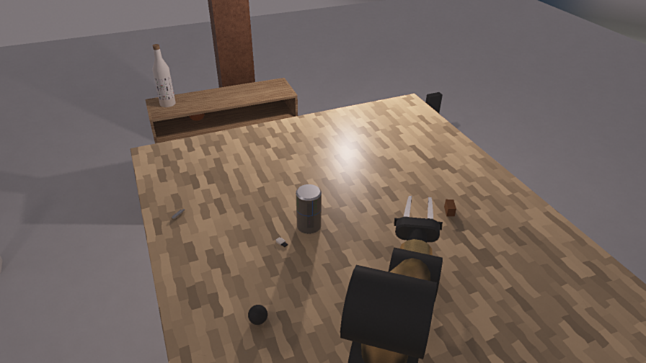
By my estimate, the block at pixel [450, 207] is 1.34 m from the camera.
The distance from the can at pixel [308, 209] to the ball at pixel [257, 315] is 0.31 m.
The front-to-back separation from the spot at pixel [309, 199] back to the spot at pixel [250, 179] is 0.26 m.
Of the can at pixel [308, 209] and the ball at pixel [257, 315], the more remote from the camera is the can.
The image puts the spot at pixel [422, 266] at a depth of 0.93 m.
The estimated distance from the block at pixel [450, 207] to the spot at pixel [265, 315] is 0.60 m.
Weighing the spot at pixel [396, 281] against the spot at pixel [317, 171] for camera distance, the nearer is the spot at pixel [396, 281].
